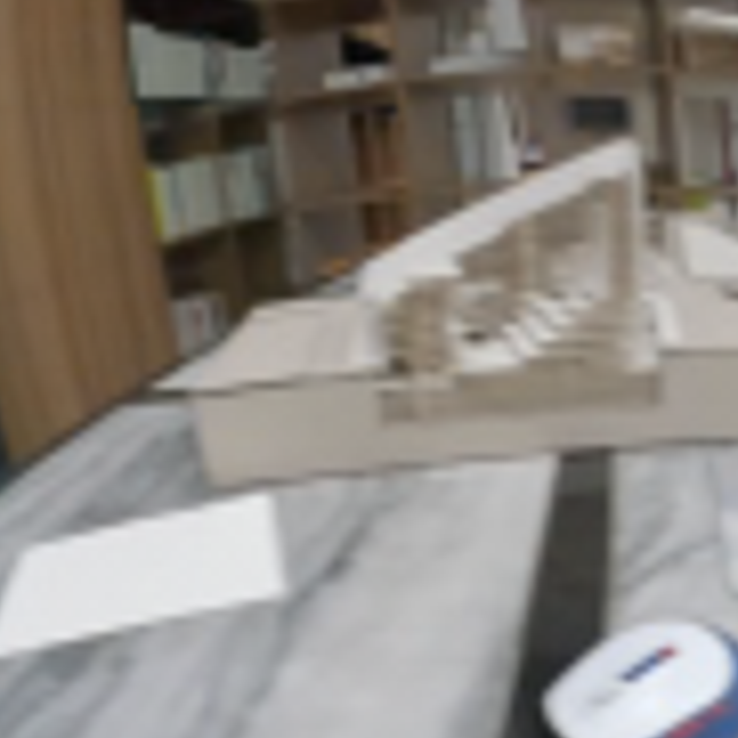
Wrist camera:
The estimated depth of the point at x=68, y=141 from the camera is 6 feet.
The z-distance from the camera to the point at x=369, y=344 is 2 feet.
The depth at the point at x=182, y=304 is 8 feet.
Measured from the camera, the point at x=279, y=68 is 10 feet away.
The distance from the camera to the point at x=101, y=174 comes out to 6 feet.
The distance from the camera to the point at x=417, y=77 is 9 feet.
